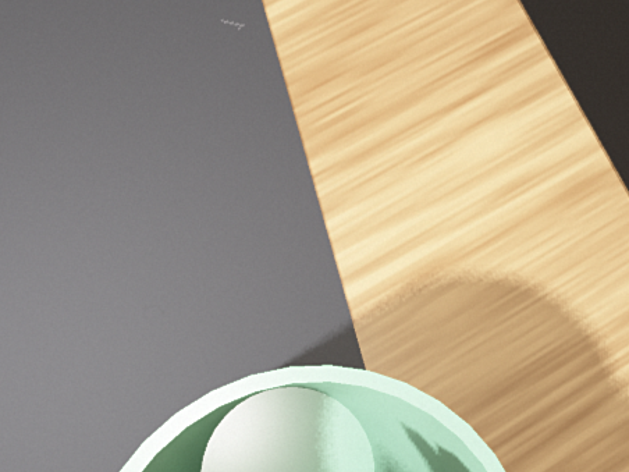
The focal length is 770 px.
Operator: depth from camera for the cup at (301,462)
Report lengths in centimetres.
Robot: 24.4 cm
Operator: Judging from the image, how far is the cup at (301,462) from the point at (319,2)? Report lengths in centimetres.
Robot: 15.2 cm
Operator: If I'm looking through this camera, how far away is the point at (472,315)? Report lengths in centimetres.
Robot: 25.7 cm
Operator: The point at (319,2) — depth? Report lengths in centimetres.
Robot: 26.1 cm
Operator: How much is the distance from the point at (550,70) to the point at (532,222)? Report lengths in centimetres.
Robot: 5.4 cm
Operator: Distance of the point at (514,21) from the lens? Report lengths in centimetres.
Robot: 26.6 cm
Operator: How much is the distance from the point at (601,198) to the point at (514,21)? Report lengths in centimetres.
Robot: 6.9 cm
